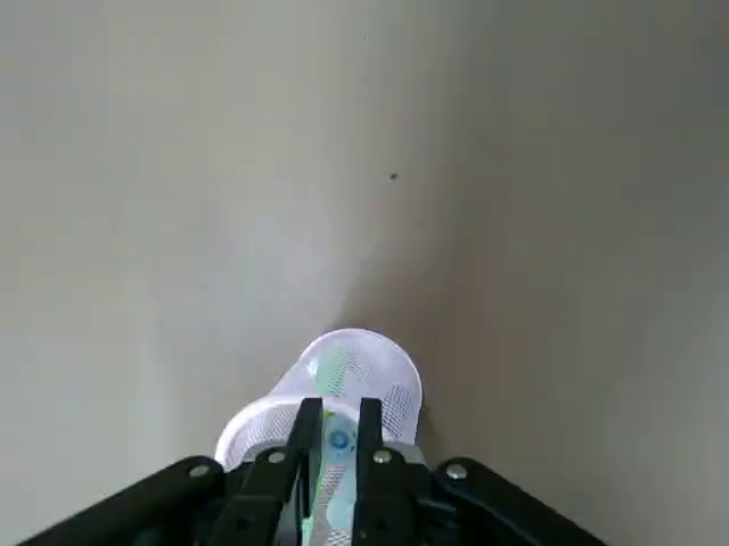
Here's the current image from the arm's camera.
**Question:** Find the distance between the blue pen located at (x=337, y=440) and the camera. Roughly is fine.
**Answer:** 18 cm

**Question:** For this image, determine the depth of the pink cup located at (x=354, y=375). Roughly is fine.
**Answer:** 22 cm

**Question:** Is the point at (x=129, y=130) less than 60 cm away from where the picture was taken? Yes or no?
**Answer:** yes

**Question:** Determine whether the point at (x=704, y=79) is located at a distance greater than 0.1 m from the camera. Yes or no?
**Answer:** yes

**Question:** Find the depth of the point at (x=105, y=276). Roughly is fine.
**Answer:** 30 cm

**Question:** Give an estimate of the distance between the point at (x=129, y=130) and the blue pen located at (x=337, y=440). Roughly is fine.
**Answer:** 23 cm

